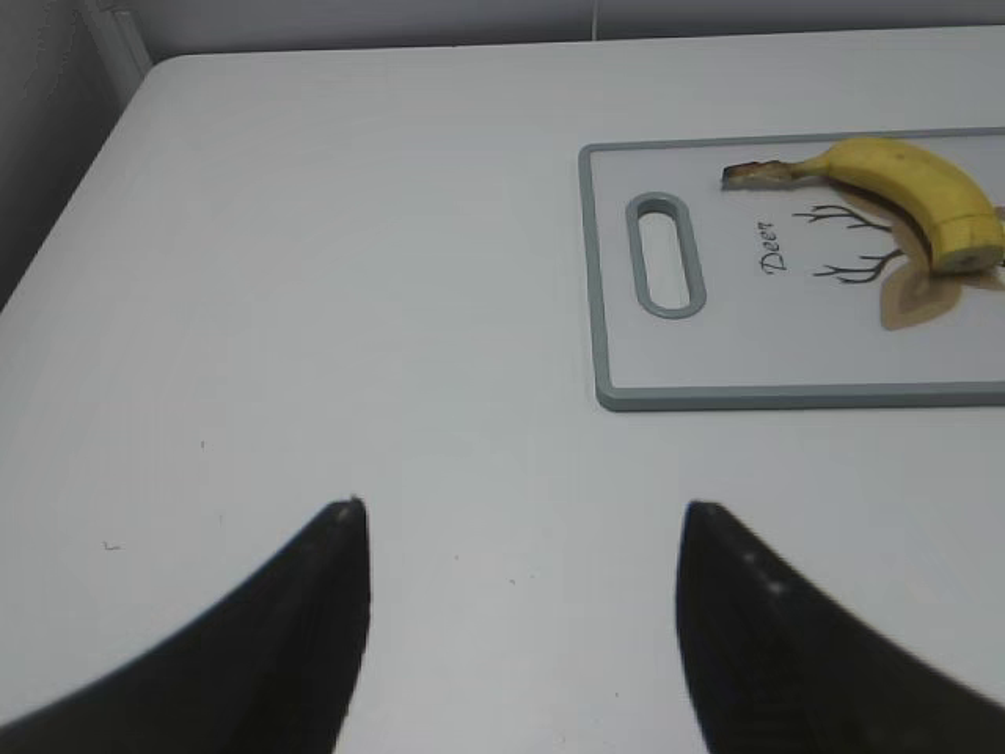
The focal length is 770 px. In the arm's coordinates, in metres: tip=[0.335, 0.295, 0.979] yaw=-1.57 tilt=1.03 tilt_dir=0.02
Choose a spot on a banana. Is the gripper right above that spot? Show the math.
Banana: at (944, 200)
Spot straight below the gripper: below the image
Offset right in the image ≈ 0.240 m
Offset up in the image ≈ 0.300 m
Image right, in the arm's axes = (cos(yaw), sin(yaw)) = (cos(-1.57), sin(-1.57)) = (0.001, -1.000)
Image up, in the arm's axes = (-sin(yaw), cos(yaw)) = (1.000, 0.001)
Move = offset right × image right + offset up × image up = 0.240 × (0.001, -1.000) + 0.300 × (1.000, 0.001) = (0.300, -0.240) m
Target = tip + move = (0.335, 0.295) + (0.300, -0.240) = (0.635, 0.055) m
Length of the move = √(0.300² + (-0.240)²) = 0.384 m
Lined up (within 0.02 m)? 0.384 ≥ 0.02, so no
